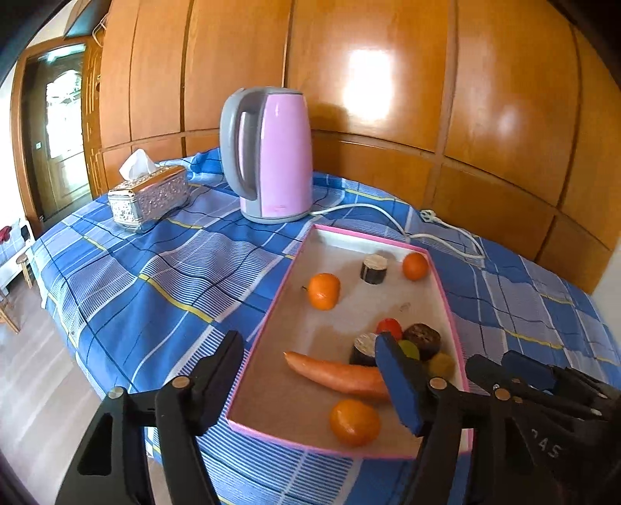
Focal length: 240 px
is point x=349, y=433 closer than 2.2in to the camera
no
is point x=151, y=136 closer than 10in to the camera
no
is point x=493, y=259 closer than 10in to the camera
no
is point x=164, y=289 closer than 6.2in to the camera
no
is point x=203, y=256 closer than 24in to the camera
yes
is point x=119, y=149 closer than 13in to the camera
no
